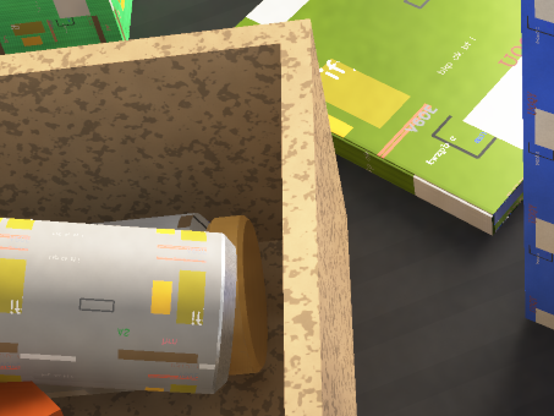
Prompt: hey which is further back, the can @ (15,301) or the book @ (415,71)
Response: the book

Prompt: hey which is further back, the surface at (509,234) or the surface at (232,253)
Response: the surface at (509,234)

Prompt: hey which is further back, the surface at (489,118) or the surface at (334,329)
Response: the surface at (489,118)

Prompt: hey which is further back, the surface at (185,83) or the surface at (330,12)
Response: the surface at (330,12)

